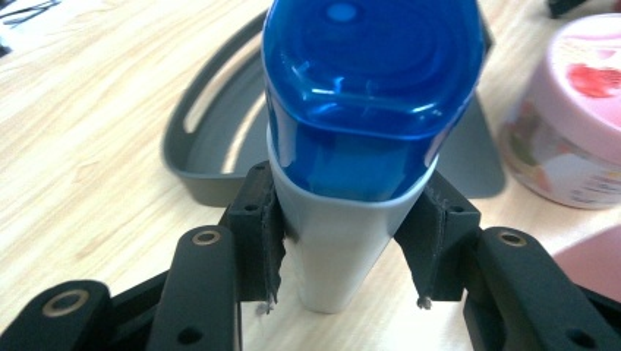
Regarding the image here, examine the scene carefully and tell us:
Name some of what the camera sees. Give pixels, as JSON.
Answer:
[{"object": "blue-capped bottle", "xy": [366, 139]}]

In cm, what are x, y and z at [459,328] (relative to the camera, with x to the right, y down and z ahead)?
(8.2, 8.4, 17.3)

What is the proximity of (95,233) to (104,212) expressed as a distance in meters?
0.015

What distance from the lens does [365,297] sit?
18.5 cm

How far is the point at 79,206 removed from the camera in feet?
0.739

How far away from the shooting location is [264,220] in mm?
77

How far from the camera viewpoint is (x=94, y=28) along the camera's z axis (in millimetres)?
329

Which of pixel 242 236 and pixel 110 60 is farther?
pixel 110 60

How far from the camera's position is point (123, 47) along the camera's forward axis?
1.019 feet

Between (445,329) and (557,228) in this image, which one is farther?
(557,228)

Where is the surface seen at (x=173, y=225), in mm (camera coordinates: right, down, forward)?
(-92, 34, 214)

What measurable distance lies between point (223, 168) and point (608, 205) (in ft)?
0.821

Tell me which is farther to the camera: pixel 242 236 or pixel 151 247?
pixel 151 247

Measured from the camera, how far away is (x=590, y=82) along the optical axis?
0.162 metres

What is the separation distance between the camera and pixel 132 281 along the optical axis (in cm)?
19.7

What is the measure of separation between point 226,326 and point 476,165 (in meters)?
0.214

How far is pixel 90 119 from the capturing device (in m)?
0.266

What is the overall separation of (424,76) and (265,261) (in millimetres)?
54
